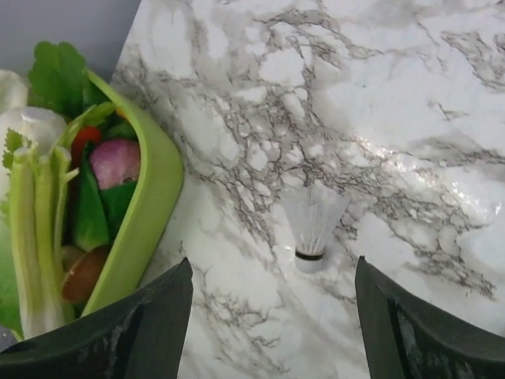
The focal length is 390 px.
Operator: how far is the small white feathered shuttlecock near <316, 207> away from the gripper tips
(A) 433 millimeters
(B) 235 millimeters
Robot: B
